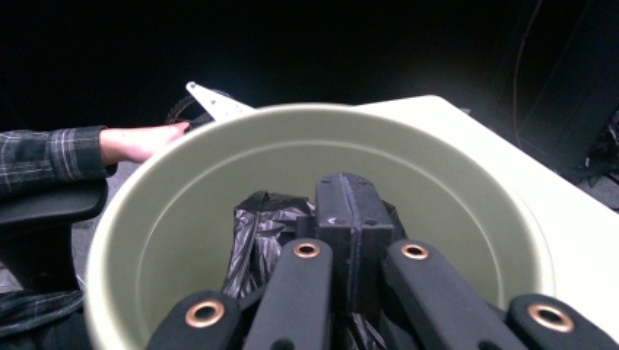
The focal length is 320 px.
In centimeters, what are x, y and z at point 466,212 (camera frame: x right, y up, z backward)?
(10.1, -2.4, -20.3)

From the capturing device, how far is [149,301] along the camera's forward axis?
6.42 inches

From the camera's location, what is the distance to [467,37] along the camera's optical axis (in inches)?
55.48

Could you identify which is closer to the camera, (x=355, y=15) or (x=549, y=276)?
(x=549, y=276)

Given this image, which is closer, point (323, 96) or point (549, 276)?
point (549, 276)

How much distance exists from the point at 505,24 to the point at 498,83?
0.265m

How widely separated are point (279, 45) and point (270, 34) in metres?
0.054

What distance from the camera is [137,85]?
44.75 inches

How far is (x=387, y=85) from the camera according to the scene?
1.445 meters

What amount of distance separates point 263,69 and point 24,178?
3.136ft

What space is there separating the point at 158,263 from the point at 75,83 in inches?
47.23

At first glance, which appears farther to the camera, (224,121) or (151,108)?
(151,108)

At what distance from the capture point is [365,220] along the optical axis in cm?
8.0

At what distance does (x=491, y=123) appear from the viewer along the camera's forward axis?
162.4 centimetres

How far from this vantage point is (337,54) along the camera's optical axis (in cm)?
128.7

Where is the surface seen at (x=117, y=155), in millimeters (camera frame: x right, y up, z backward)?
(-255, 26, -421)

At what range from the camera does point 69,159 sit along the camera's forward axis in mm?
399
